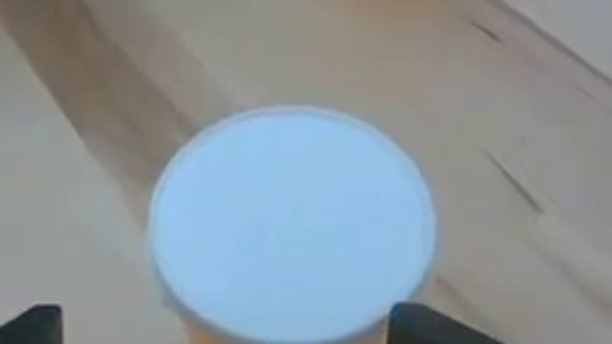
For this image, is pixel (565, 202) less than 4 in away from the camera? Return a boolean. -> false
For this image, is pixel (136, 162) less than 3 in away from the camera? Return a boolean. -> false
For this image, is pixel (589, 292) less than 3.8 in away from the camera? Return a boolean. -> false
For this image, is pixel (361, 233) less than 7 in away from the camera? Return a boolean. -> true
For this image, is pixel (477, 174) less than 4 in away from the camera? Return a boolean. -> false
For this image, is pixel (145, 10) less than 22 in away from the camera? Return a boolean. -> true
